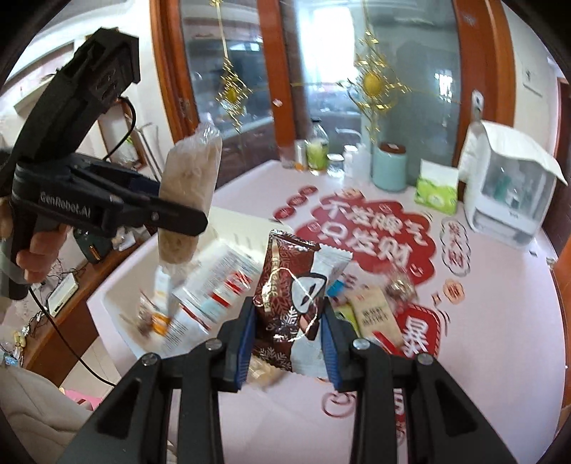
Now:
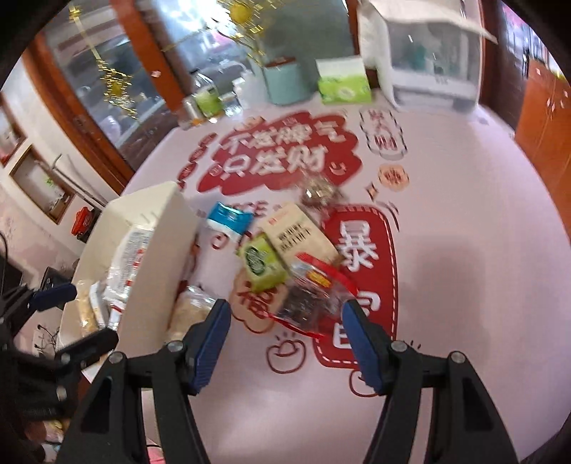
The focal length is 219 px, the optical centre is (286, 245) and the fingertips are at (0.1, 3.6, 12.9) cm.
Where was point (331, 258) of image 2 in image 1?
[397, 343]
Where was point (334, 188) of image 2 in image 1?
[413, 288]
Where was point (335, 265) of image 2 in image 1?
[398, 348]
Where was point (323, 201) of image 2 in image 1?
[403, 297]
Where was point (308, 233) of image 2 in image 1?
[385, 317]
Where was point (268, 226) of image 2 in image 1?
[356, 300]
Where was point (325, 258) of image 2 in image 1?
[393, 341]
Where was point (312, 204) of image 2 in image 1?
[393, 295]
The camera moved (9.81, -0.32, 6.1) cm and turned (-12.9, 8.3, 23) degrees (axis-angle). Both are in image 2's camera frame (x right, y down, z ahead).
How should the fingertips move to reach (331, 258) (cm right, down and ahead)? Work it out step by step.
Same point in image 1: (397, 343)
Lens distortion: too large to triangulate
Estimated depth ≈ 24.2 cm
Right of the camera = (x - centre x) * depth / focal length = (331 - 286) * 24.2 / 219 = 5.0 cm
Down from the camera = (y - centre y) * depth / focal length = (258 - 245) * 24.2 / 219 = 1.4 cm
From the fingertips = (right, down, depth) - fingertips = (5.0, 1.4, 24.2) - (0.1, 3.6, 12.9) = (4.9, -2.2, 11.3) cm
Between the fingers? no
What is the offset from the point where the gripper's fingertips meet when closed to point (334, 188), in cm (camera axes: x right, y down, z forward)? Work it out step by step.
Same point in image 1: (413, 288)
Lens distortion: too large to triangulate
Estimated depth ≈ 27.8 cm
Right of the camera ≈ 6.4 cm
Down from the camera ≈ -7.6 cm
From the fingertips = (right, down, depth) - fingertips = (6.4, -7.6, 27.8) - (0.1, 3.6, 12.9) = (6.3, -11.2, 14.9) cm
Between the fingers? no
